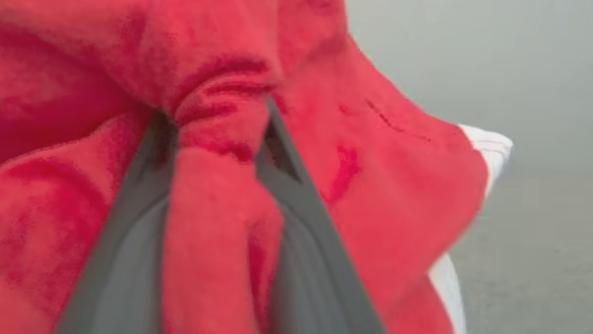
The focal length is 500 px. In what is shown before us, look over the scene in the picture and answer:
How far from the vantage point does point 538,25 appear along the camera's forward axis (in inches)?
29.19

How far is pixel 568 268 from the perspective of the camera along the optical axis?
0.523 m

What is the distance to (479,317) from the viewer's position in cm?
46.6

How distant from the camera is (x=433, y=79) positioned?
75.4 centimetres

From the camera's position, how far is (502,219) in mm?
576

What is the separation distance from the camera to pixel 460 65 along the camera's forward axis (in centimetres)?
74.5
